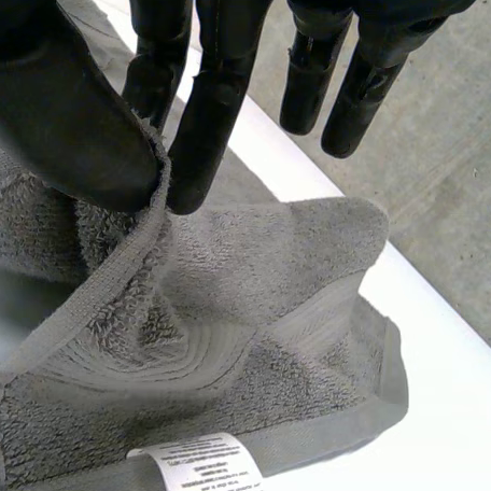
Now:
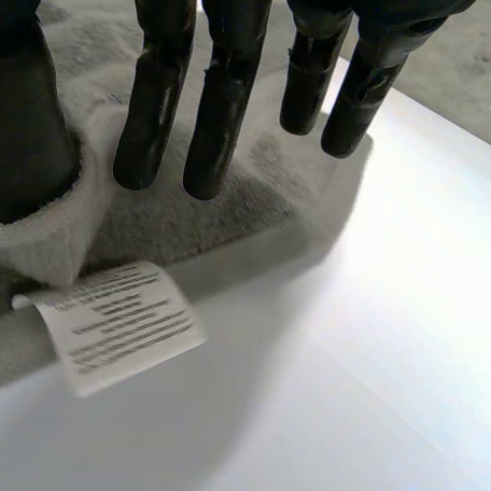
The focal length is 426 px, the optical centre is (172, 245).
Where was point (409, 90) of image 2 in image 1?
[459, 307]
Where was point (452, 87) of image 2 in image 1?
out of view
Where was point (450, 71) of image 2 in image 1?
out of view
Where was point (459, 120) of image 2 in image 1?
out of view
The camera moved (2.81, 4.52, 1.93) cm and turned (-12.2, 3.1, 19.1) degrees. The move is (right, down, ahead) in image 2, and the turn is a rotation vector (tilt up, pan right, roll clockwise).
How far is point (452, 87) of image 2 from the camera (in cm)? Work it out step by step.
In image 1: out of view, so can't triangulate
Estimated depth: about 55.3 cm
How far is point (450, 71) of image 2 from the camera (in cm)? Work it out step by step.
In image 1: out of view, so can't triangulate
Estimated depth: about 54.9 cm
